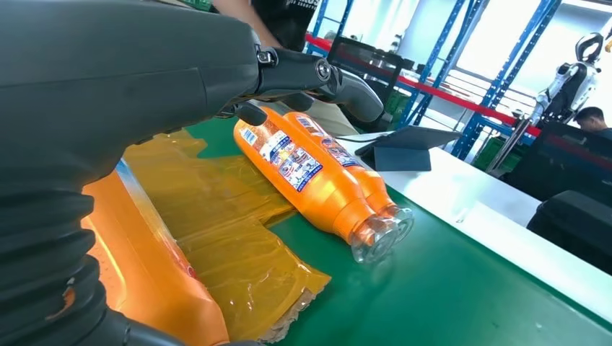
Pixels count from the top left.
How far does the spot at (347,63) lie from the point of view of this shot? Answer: 2.042 m
